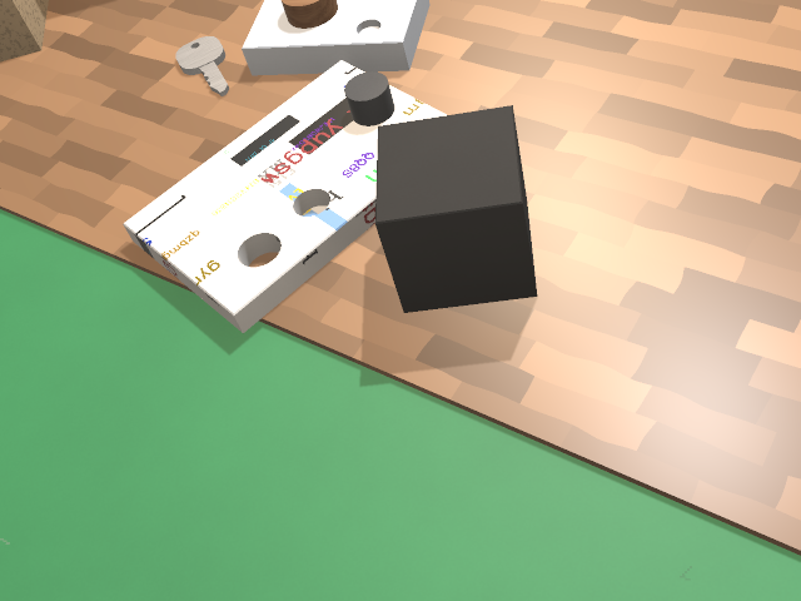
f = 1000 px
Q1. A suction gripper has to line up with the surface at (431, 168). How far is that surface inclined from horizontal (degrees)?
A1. 0

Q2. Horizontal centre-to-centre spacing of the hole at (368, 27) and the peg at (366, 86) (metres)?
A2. 0.048

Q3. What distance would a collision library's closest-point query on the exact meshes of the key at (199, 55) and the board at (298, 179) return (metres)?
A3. 0.038

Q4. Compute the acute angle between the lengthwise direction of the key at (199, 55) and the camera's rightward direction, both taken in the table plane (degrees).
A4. 65

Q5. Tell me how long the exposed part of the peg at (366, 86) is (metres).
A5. 0.012

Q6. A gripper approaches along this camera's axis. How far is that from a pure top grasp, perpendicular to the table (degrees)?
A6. 41

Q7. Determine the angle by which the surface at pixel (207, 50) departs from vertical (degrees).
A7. 90

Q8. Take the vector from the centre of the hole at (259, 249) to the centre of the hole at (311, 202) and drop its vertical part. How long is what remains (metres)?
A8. 0.026

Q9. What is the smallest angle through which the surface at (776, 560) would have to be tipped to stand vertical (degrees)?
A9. 90

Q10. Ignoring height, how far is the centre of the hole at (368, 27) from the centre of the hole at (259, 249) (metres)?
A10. 0.118

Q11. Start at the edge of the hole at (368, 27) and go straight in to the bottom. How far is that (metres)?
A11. 0.003

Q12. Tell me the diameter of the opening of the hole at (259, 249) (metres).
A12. 0.016

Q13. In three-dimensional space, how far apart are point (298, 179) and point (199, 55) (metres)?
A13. 0.110

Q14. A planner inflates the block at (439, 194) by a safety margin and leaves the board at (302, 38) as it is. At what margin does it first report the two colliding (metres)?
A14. 0.083

